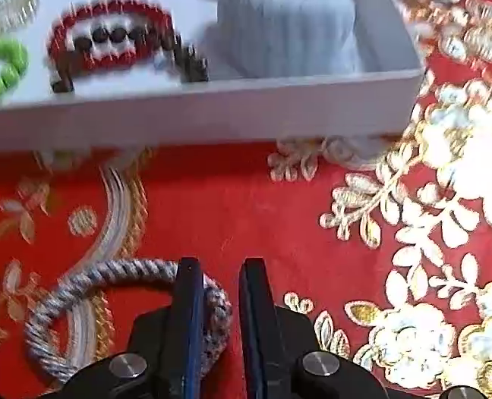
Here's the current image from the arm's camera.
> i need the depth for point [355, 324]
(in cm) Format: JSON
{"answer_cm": 14.5}
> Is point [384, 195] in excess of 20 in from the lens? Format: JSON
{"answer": false}
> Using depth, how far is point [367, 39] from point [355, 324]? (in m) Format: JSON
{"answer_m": 0.147}
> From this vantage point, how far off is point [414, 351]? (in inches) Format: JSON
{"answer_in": 5.5}
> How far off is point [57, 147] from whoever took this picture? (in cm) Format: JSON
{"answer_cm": 18.7}
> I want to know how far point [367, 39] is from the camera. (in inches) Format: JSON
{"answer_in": 8.8}
